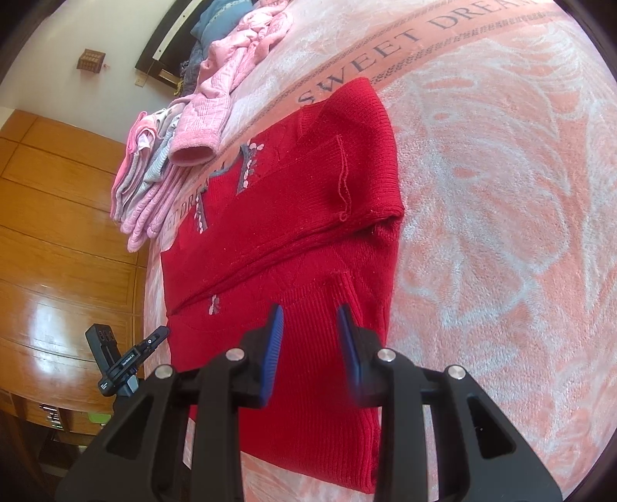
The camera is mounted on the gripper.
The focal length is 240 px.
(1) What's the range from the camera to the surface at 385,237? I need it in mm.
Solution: 149 millimeters
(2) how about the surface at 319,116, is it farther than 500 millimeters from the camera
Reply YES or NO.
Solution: NO
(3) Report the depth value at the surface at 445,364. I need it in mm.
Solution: 110 millimeters
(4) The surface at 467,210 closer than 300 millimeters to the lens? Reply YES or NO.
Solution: YES
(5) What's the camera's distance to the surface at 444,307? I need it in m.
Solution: 0.120 meters
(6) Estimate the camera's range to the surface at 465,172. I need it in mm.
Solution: 124 millimeters
